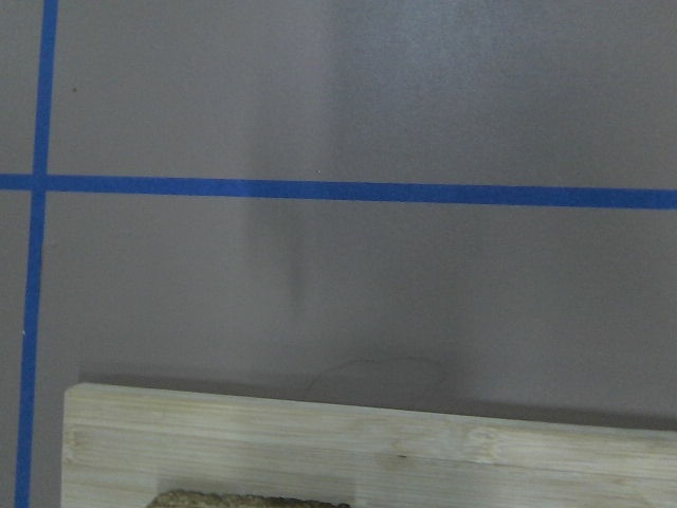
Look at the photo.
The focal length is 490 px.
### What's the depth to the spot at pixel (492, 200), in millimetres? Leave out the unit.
265

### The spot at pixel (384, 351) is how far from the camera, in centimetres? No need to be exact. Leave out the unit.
27

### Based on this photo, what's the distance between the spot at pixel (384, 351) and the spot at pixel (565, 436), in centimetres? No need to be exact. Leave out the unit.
10

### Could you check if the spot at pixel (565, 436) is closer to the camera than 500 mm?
yes

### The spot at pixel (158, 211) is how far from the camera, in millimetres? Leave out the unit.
294

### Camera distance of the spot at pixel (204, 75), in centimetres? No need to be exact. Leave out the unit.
29

